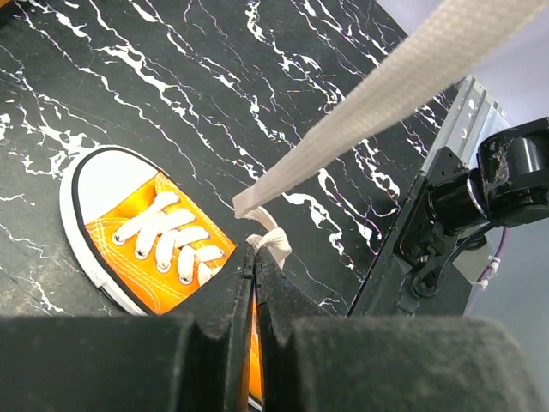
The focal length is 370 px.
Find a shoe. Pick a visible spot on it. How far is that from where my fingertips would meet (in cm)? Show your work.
Where the fingertips would meet: pixel (253, 253), depth: about 14.9 cm
Shoe: pixel (151, 248), depth: about 24.6 cm
Forward = object depth - fingertip depth = 24.6 - 14.9 = 9.7 cm
Right of the fingertips: about -6.9 cm
Down from the fingertips: about 0.8 cm
Straight-line distance = sqrt(forward^2 + right^2 + down^2) = sqrt(9.7^2 + (-6.9)^2 + 0.8^2) = 11.9 cm
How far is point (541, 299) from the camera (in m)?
0.503
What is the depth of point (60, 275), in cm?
25.6
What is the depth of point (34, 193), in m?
0.265
